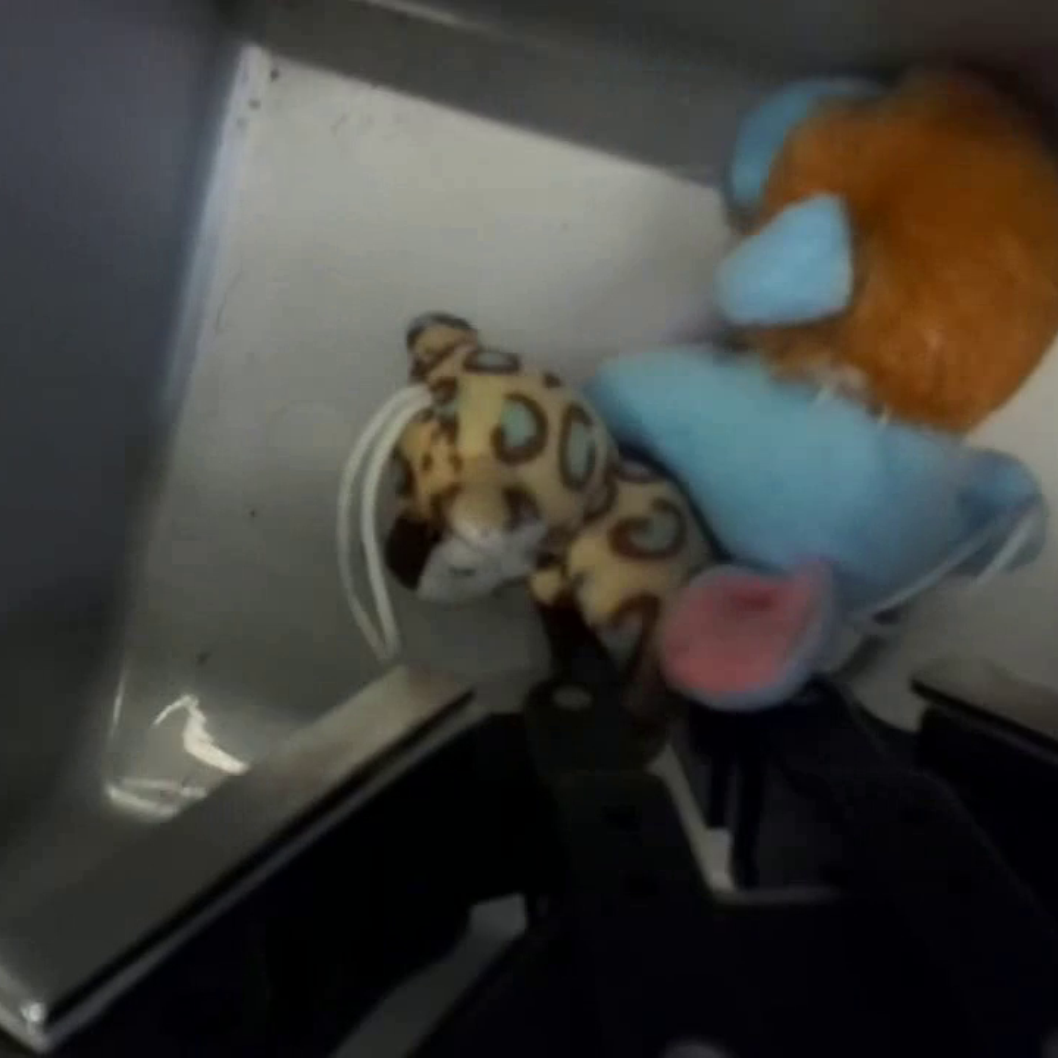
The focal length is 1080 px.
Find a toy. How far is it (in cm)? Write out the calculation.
Position in the image: (901, 274)
Endpoints: (840, 389), (965, 73)
Apparent size = √((965 − 840)² + (389 − 73)²) = 340 px
True size ≈ 4.3 cm
Distance = focal length × true size / apparent size = 1080 × 4.3 / 340 = 13.7 cm
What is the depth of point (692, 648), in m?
0.132
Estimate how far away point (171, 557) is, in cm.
18.7
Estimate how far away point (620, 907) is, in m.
0.085
